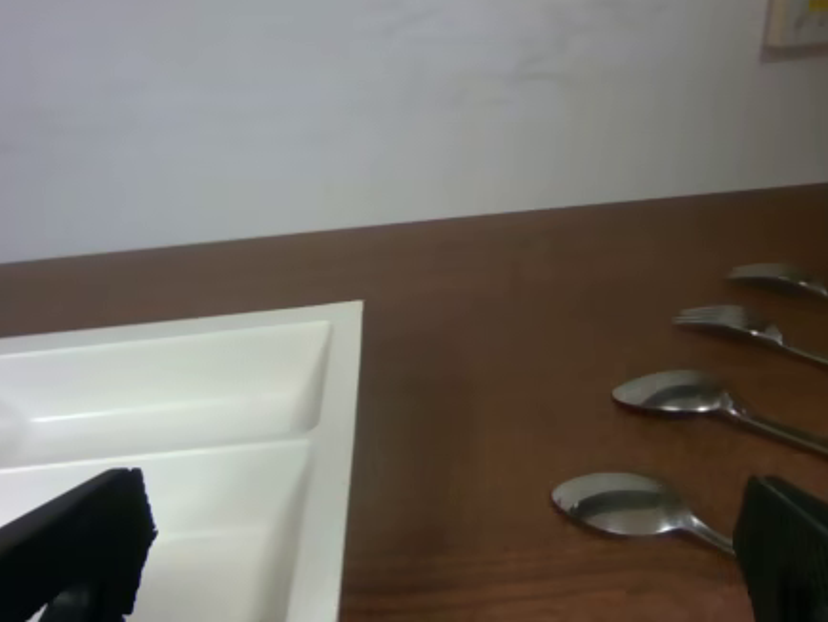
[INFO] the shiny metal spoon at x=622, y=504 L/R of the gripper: right
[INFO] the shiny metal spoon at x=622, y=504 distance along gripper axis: 0.160 meters
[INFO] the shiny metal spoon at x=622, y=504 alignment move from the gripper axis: right: 0.091 meters, down: 0.159 meters
